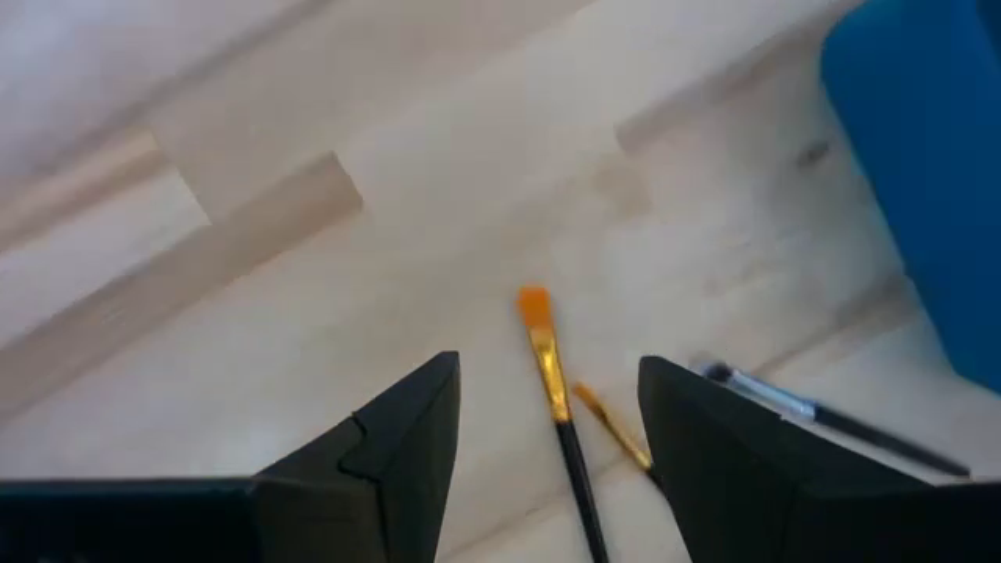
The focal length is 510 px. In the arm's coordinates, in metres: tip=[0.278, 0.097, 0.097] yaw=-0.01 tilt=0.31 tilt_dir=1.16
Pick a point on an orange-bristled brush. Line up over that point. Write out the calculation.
Orange-bristled brush: at (534, 296)
Spot straight below the gripper: (503, 319)
Error right in the image ≈ 0.012 m
Error up in the image ≈ 0.009 m
Image right, in the arm's axes = (cos(yaw), sin(yaw)) = (cos(-0.01), sin(-0.01)) = (1.000, -0.010)
Image up, in the arm's axes = (-sin(yaw), cos(yaw)) = (0.010, 1.000)
Move = error right * image right + error up * image up = 0.012 * (1.000, -0.010) + 0.009 * (0.010, 1.000) = (0.012, 0.009) m
New position = tip + move = (0.278, 0.097) + (0.012, 0.009) = (0.290, 0.106) m
Distance to move = sqrt(0.012^2 + 0.009^2) = 0.015 m
Lined up already (within 0.02 m)? 0.015 < 0.02, so yes
